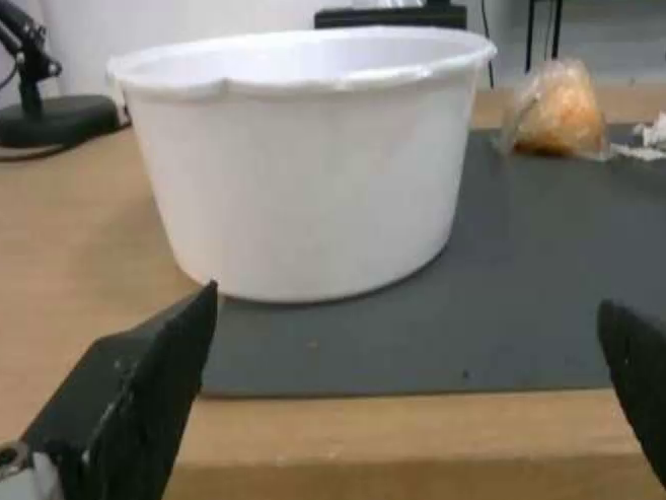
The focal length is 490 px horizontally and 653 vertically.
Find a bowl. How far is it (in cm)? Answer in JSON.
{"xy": [307, 159], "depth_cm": 23.1}
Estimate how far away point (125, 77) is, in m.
0.236
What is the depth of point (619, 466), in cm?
19.9
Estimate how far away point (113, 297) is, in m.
0.303
